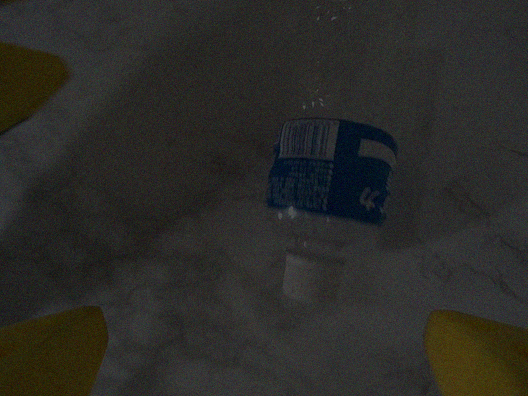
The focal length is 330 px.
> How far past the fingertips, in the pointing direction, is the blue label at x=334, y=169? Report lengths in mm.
~65 mm
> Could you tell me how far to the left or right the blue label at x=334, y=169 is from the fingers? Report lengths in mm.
30 mm right
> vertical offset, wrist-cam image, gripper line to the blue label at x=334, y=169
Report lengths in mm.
25 mm up
